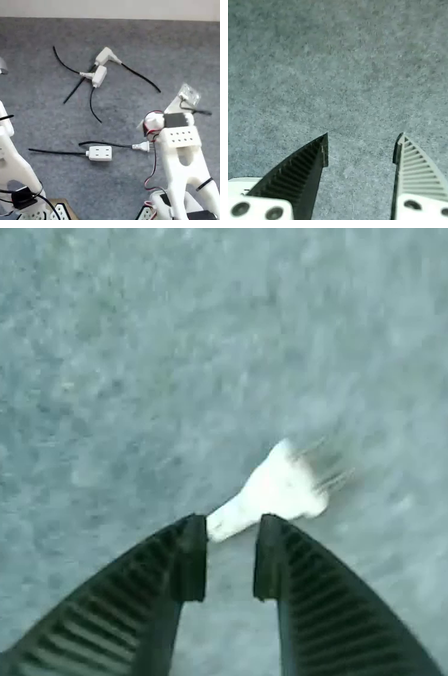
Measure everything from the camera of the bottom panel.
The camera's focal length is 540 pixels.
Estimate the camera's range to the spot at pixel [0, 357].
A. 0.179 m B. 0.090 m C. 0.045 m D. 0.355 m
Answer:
A
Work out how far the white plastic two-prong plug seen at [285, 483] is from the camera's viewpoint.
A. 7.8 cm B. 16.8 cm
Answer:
B
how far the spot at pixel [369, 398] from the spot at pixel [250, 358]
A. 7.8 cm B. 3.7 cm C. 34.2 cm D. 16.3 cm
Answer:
B
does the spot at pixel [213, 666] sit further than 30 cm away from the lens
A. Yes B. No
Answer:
B
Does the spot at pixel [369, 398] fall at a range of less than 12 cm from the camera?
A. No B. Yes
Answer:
A
